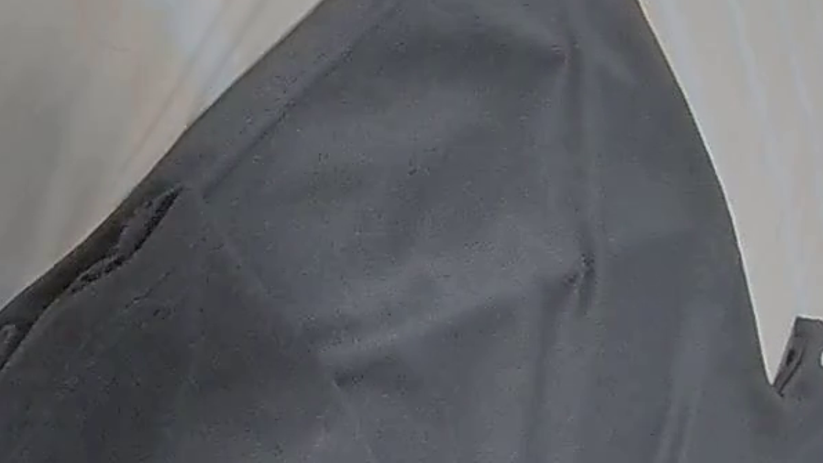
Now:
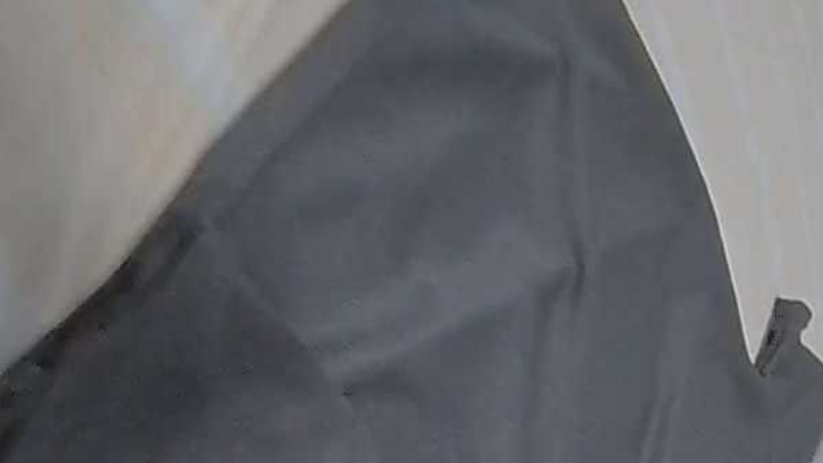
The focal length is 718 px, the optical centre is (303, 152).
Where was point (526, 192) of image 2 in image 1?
[533, 184]
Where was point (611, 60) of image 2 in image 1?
[623, 55]
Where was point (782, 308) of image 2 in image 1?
[802, 328]
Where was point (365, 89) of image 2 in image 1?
[364, 66]
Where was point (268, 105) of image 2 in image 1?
[263, 77]
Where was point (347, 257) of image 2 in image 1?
[341, 237]
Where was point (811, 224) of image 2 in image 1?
out of view
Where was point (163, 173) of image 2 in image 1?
[152, 140]
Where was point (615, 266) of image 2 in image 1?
[626, 267]
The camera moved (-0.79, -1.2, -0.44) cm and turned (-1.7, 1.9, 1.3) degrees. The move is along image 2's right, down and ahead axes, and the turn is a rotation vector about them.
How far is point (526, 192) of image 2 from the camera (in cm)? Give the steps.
Match in image 1: (533, 184)
Lens distortion: small
Corrected for the turn = (533, 184) rotated by (1.7, -1.9, -1.3) degrees = (507, 158)
Disparity in y = 158 - 192 = -34 px
Pixels from centre = 158 - 152 = 6 px
Depth = (focal length * move down - pixels from centre * move ahead) / disparity = (718 * (-1.2) - 6 * (-0.44)) / (-34) = (-861.6 - (-2.64)) / (-34) = -858.96 / (-34) = 25.3 cm
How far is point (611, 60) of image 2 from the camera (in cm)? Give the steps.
Match in image 1: (623, 55)
Lens distortion: too large to triangulate
Estimated depth: about 28.0 cm
